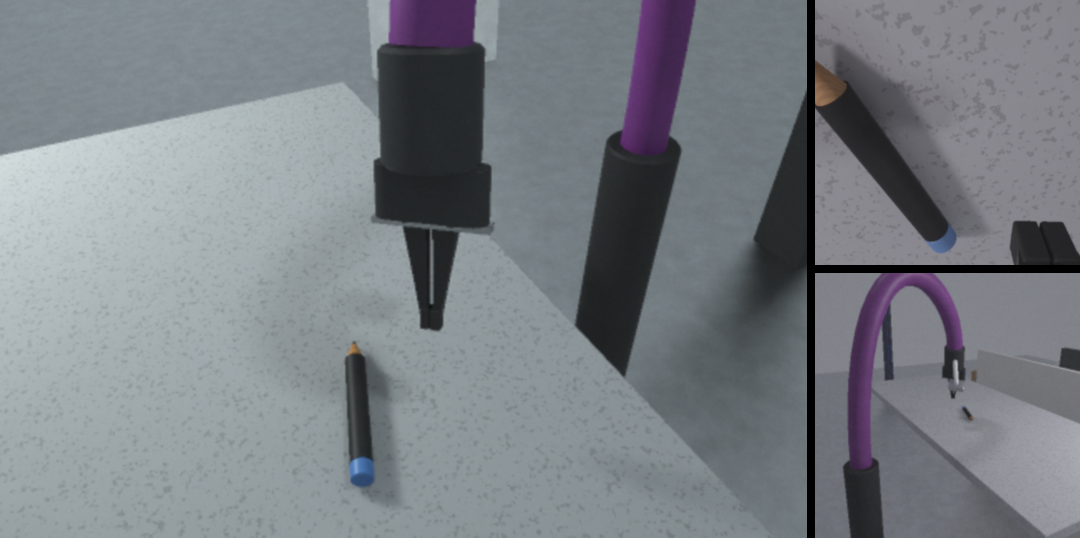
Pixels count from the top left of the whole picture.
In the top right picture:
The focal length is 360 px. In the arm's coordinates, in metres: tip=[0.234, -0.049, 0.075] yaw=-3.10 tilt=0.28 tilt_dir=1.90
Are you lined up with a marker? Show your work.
Marker: at (875, 152)
Where the gripper would land: (993, 99)
Error right in the image ≈ -0.056 m
Error up in the image ≈ -0.017 m
Image right, in the arm's axes = (cos(yaw), sin(yaw)) = (cos(-3.10), sin(-3.10)) = (-0.999, -0.042)
Image up, in the arm's axes = (-sin(yaw), cos(yaw)) = (0.042, -0.999)
Move = error right × image right + error up × image up = -0.056 × (-0.999, -0.042) + (-0.017) × (0.042, -0.999) = (0.055, 0.019) m
Target = tip + move = (0.234, -0.049) + (0.055, 0.019) = (0.289, -0.030) m
Distance to move = √(0.055² + 0.019²) = 0.058 m
Lined up (within 0.02 m)? 0.058 ≥ 0.02, so no
